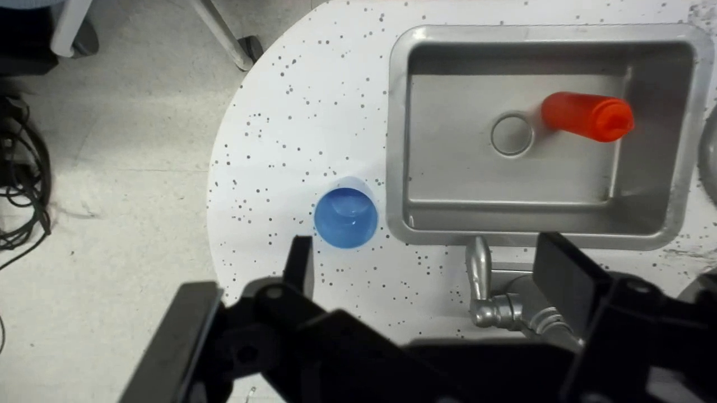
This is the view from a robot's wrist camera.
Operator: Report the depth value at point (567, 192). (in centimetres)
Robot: 40.9 centimetres
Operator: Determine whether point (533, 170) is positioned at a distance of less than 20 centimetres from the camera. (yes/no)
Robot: no
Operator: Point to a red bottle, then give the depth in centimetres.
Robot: (585, 116), 31.8 centimetres
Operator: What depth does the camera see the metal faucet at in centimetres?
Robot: 31.6 centimetres
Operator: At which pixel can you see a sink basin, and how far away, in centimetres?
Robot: (515, 179), 41.0 centimetres
